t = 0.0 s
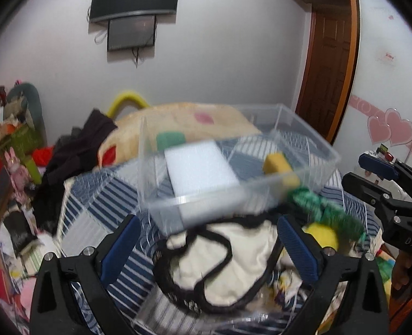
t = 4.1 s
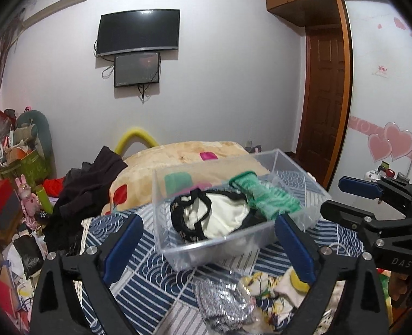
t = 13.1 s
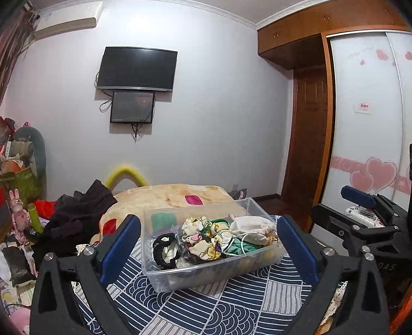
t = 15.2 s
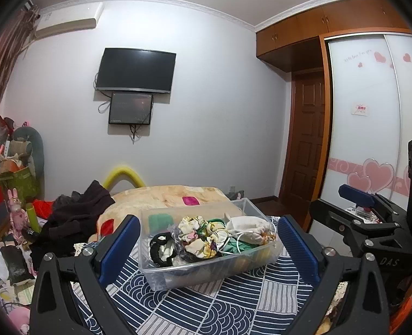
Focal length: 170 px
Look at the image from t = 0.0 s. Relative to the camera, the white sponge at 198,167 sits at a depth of 213 millimetres.
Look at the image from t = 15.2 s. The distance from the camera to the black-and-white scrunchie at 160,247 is 240 millimetres.
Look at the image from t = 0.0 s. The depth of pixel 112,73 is 1077 millimetres.
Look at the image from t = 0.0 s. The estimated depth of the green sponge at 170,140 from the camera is 266 millimetres.
